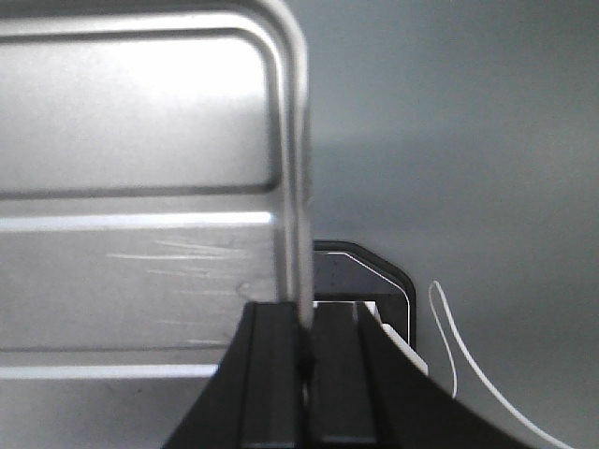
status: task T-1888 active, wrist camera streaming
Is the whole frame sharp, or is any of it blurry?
It's not all sharp; the dark shape at the bottom centre looks blurry.

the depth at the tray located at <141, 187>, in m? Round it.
The depth of the tray located at <141, 187> is 0.12 m.

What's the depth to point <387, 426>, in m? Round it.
Relative to the camera, point <387, 426> sits at a depth of 0.07 m.

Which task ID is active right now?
T-1888

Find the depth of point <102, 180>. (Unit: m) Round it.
Point <102, 180> lies at roughly 0.12 m from the camera.

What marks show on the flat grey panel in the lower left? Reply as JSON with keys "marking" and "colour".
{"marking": "streaks", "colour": "white"}

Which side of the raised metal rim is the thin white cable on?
to the right of it

